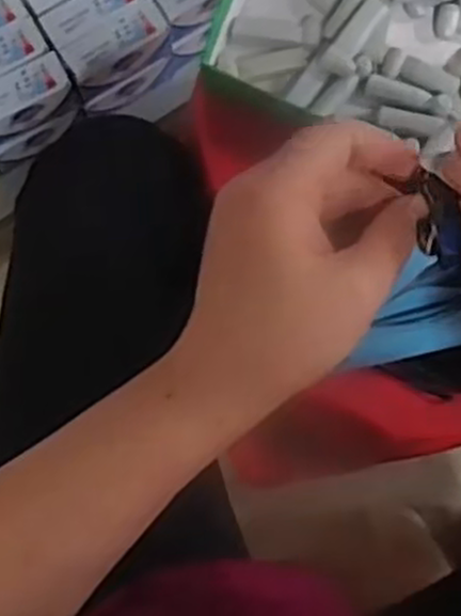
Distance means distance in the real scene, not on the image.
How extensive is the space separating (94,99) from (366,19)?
1.260 ft

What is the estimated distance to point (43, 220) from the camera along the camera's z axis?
50.5 cm

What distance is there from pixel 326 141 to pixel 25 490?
0.578 ft

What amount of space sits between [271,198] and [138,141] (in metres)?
0.242

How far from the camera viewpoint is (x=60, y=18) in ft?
2.370

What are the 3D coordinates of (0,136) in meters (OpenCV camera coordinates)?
(-0.209, -0.156, 0.727)

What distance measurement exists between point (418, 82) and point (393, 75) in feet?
0.053

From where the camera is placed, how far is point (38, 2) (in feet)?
2.369

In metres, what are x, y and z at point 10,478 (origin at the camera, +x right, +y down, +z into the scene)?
(-0.086, 0.066, 0.321)

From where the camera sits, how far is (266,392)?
0.307 meters

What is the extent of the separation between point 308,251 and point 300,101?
0.193 metres

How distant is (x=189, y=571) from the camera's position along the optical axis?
1.528ft

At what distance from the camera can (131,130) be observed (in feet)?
1.708

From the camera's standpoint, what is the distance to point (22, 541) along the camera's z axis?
31.7 centimetres

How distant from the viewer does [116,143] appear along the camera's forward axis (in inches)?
20.40

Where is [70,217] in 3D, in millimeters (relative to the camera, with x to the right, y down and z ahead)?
(-101, -58, 512)

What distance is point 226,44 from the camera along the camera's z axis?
0.470 metres
